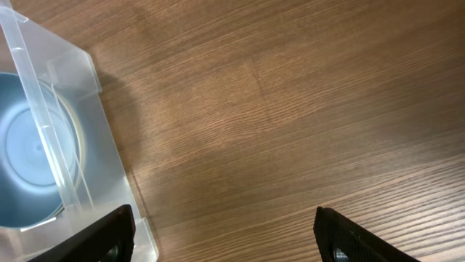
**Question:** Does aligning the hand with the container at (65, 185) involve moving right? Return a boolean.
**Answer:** False

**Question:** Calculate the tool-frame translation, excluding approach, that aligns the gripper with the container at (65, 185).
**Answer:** Left by 16.2 centimetres, then down by 7.3 centimetres.

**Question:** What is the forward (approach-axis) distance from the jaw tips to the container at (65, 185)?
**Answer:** 11.3 centimetres.

